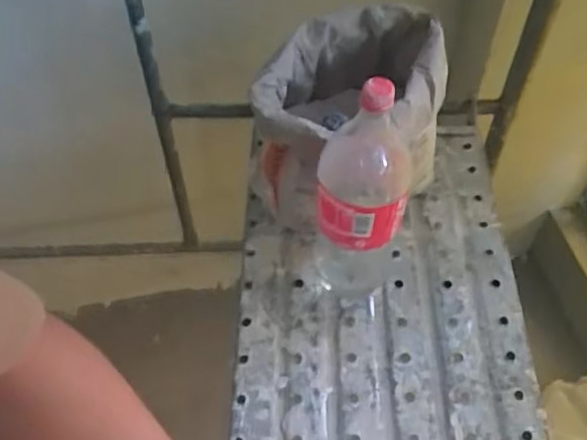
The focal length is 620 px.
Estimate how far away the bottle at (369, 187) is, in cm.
73.3
